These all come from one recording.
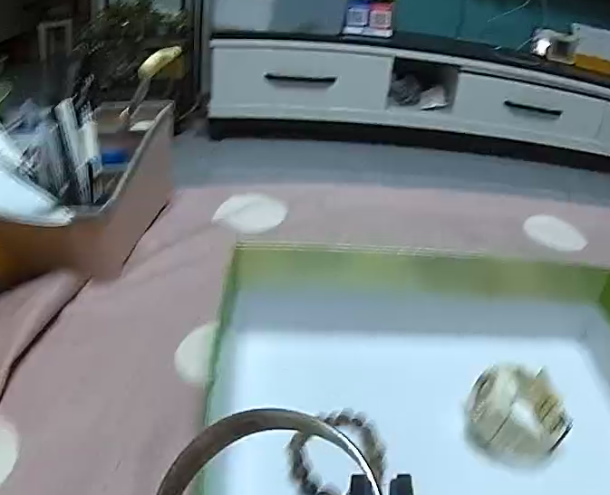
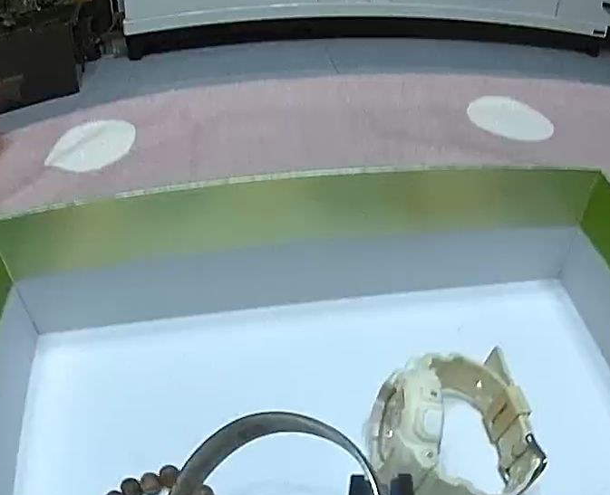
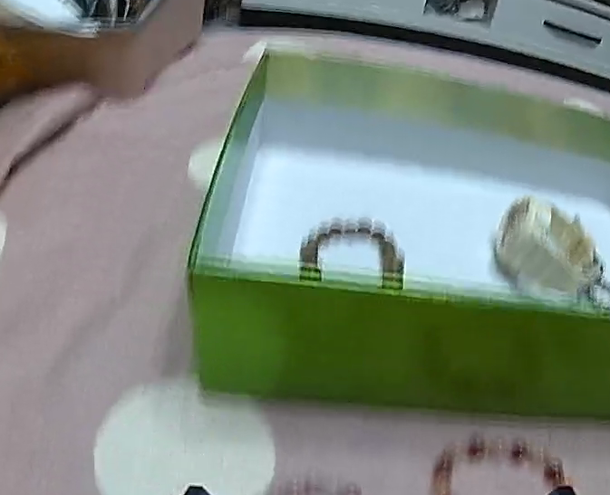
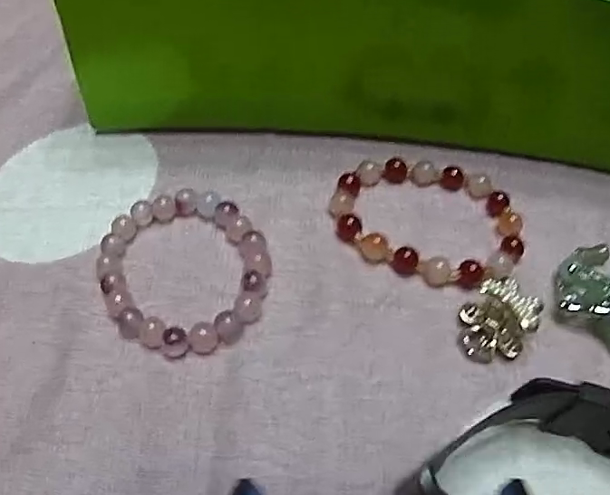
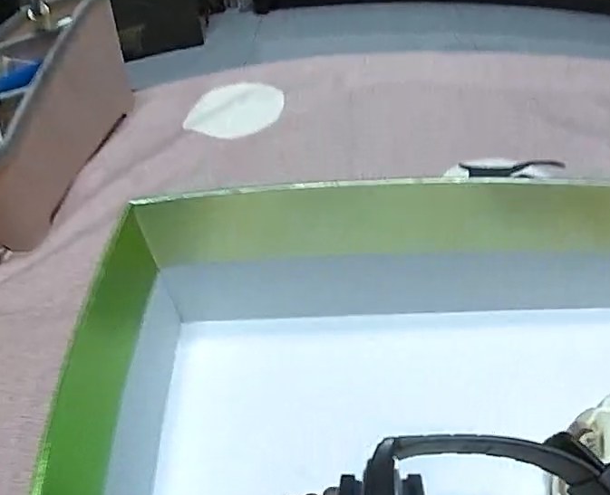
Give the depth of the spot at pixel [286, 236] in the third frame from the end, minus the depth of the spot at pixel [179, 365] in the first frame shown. -2.3in.
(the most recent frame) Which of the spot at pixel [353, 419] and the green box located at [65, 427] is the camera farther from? The spot at pixel [353, 419].
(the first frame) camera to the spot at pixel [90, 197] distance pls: 17.3in.
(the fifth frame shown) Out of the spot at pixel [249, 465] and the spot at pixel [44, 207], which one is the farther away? The spot at pixel [44, 207].
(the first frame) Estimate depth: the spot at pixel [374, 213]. 22.4in.
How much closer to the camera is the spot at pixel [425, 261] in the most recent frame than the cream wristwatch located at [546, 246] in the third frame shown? 2.5in.
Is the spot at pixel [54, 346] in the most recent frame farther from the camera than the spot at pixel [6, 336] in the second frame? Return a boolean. True
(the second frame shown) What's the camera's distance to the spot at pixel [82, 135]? 16.0in.
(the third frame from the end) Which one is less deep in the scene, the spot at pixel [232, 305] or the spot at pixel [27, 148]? The spot at pixel [232, 305].
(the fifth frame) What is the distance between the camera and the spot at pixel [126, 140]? 14.8in.
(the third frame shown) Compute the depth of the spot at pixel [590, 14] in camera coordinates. 66.4in.
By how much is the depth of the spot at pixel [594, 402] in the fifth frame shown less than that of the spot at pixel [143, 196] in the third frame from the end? 5.3in.
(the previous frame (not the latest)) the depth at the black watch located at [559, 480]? 4.9in.
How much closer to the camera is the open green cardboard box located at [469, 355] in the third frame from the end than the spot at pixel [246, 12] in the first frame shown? 60.6in.
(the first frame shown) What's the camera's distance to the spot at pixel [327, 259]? 14.4in.
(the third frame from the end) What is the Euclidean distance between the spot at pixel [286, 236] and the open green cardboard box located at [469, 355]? 5.4in.
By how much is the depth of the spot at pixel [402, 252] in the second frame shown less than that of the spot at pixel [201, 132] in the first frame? 70.1in.
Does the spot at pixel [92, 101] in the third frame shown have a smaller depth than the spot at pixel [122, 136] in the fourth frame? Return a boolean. False
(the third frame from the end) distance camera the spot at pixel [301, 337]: 7.7in.
